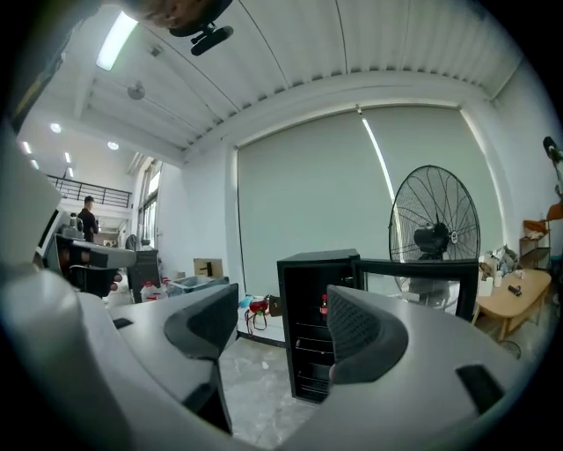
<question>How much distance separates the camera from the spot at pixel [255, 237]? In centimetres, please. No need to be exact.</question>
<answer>157 centimetres.</answer>
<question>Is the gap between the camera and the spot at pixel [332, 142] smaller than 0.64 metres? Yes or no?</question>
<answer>No.</answer>
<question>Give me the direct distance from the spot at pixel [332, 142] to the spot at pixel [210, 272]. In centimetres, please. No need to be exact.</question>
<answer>209 centimetres.</answer>
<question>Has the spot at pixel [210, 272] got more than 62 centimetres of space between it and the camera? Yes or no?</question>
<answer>Yes.</answer>
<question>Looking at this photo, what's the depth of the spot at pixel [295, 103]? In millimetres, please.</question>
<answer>1287 millimetres.</answer>
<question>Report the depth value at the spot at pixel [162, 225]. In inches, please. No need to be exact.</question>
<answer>88 inches.</answer>
